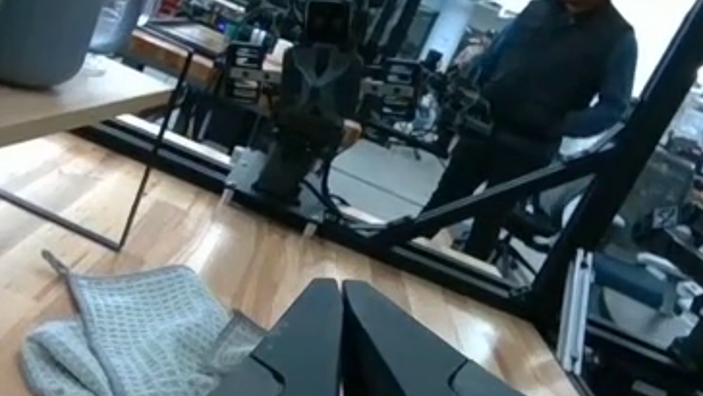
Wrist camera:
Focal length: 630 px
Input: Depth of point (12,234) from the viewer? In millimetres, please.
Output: 469 mm
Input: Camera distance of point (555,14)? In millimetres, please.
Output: 2675 mm
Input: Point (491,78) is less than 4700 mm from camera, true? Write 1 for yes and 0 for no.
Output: 1
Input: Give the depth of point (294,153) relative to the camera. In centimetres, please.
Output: 75.5 cm
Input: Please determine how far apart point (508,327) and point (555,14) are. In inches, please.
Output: 87.0 in
